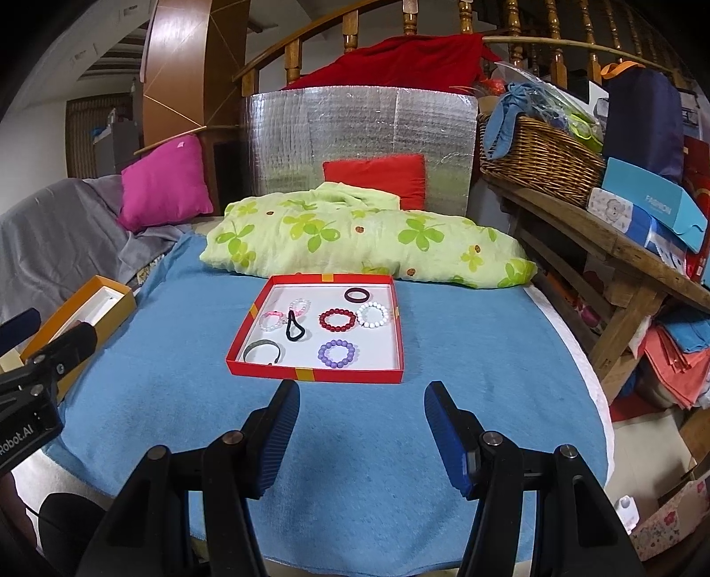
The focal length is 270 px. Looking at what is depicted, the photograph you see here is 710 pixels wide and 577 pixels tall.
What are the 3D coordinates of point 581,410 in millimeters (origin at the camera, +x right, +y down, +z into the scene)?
(371, 162, 321)

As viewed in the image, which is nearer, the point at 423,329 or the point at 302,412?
the point at 302,412

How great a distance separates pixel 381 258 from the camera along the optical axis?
1.884 feet

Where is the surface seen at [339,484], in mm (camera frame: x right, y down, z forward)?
(-23, 196, 269)

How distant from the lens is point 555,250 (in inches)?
32.82

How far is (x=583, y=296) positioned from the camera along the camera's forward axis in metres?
0.622

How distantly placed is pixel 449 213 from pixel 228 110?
1.101m

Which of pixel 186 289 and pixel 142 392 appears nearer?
pixel 142 392

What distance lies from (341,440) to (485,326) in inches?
13.89

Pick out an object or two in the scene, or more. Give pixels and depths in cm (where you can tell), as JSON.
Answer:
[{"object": "purple bracelet", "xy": [336, 353]}, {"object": "towel", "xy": [444, 355], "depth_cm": 43.2}, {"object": "tray", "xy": [311, 373], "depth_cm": 37.3}]

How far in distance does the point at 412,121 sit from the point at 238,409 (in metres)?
1.118

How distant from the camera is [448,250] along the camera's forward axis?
1.886 feet

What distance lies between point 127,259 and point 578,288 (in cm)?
141.1

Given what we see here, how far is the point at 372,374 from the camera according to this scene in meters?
0.371

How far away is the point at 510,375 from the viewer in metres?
0.392

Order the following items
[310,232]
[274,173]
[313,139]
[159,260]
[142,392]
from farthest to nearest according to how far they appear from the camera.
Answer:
[274,173]
[313,139]
[159,260]
[310,232]
[142,392]

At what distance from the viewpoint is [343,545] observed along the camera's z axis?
222 mm

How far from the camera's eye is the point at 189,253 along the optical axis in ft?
2.270
